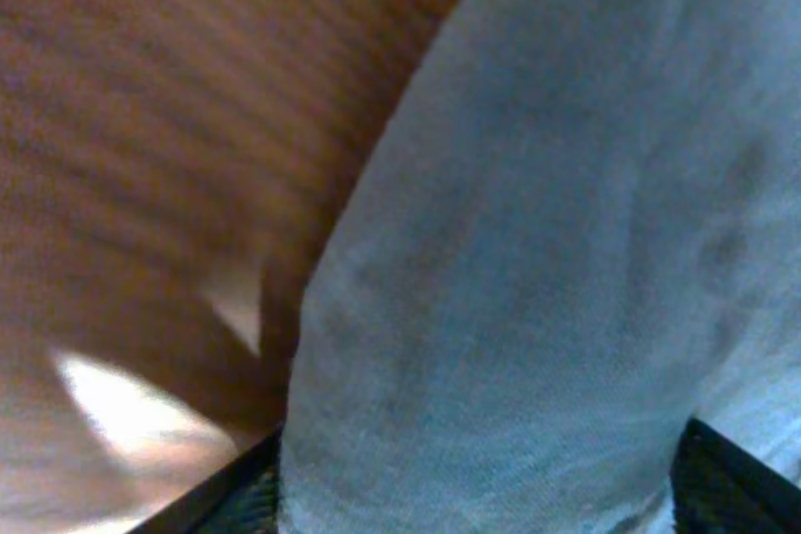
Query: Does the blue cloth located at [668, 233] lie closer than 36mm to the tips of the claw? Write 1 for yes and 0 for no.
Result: 0
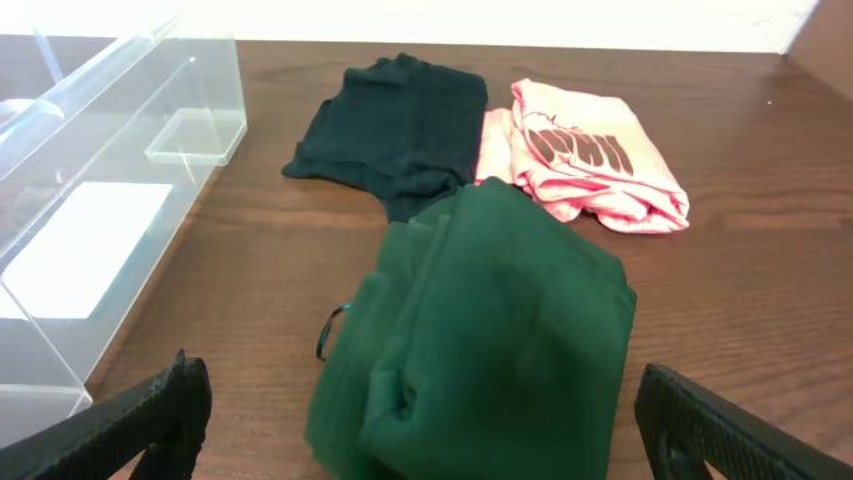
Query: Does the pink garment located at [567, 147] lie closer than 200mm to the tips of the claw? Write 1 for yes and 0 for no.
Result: 0
